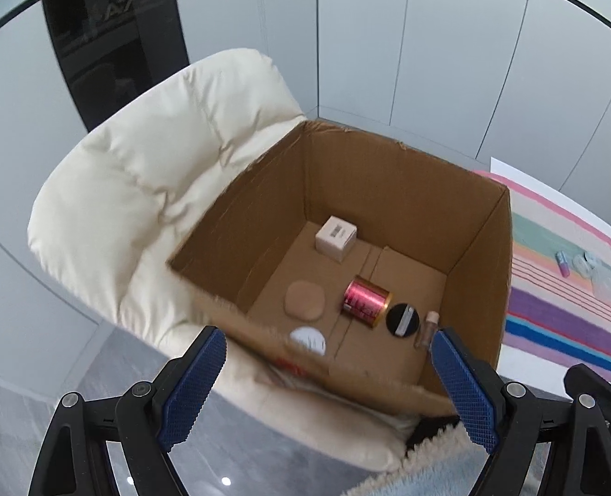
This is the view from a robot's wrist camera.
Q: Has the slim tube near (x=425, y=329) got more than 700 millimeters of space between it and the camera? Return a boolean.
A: false
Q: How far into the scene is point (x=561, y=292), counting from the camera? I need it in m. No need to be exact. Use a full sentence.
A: The depth of point (x=561, y=292) is 0.37 meters.
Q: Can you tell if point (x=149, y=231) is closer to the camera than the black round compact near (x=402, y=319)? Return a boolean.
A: true
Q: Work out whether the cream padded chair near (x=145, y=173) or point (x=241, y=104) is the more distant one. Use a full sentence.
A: Between point (x=241, y=104) and the cream padded chair near (x=145, y=173), the one that lies farther from the camera is point (x=241, y=104).
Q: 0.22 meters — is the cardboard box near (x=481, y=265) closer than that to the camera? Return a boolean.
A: false
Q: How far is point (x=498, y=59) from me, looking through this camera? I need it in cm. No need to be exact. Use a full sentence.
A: Measured from the camera, point (x=498, y=59) is 74 centimeters away.
